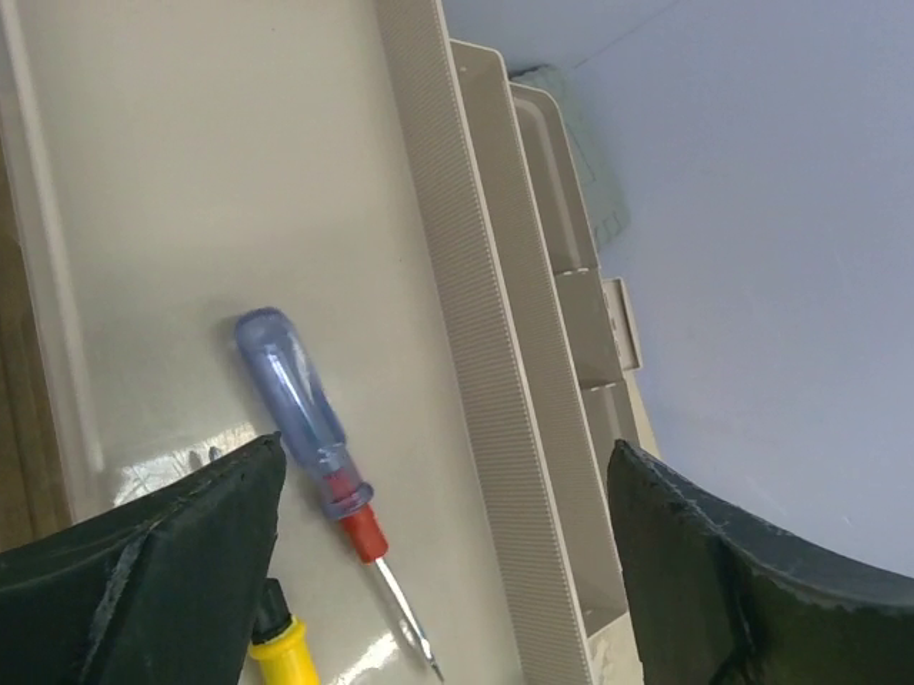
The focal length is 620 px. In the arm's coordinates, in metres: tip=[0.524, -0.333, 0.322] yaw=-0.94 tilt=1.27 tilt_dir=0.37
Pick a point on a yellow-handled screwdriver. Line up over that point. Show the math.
Yellow-handled screwdriver: at (280, 648)
Where the gripper would land: (271, 484)
Error right in the picture ~ 0.004 m
Error up in the picture ~ -0.054 m
Picture right, in the arm's axes = (cos(yaw), sin(yaw)) = (cos(-0.94), sin(-0.94)) = (0.590, -0.808)
Picture up, in the arm's axes = (-sin(yaw), cos(yaw)) = (0.808, 0.590)
Move = error right * picture right + error up * picture up = 0.004 * (0.590, -0.808) + (-0.054) * (0.808, 0.590) = (-0.041, -0.035) m
Goal = tip + move = (0.524, -0.333) + (-0.041, -0.035) = (0.483, -0.368) m
Length of the move = sqrt((-0.041)**2 + (-0.035)**2) = 0.054 m
Lined up before the move (within 0.02 m)? 0.054 >= 0.02, so no
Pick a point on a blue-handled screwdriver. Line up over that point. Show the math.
Blue-handled screwdriver: at (293, 400)
Where the gripper would land: (271, 484)
Error right in the picture ~ -0.002 m
Error up in the picture ~ 0.028 m
Picture right, in the arm's axes = (cos(yaw), sin(yaw)) = (cos(-0.94), sin(-0.94)) = (0.590, -0.808)
Picture up, in the arm's axes = (-sin(yaw), cos(yaw)) = (0.808, 0.590)
Move = error right * picture right + error up * picture up = -0.002 * (0.590, -0.808) + 0.028 * (0.808, 0.590) = (0.021, 0.018) m
Goal = tip + move = (0.524, -0.333) + (0.021, 0.018) = (0.545, -0.315) m
Length of the move = sqrt(0.021**2 + 0.018**2) = 0.028 m
Lined up before the move (within 0.02 m)? 0.028 >= 0.02, so no
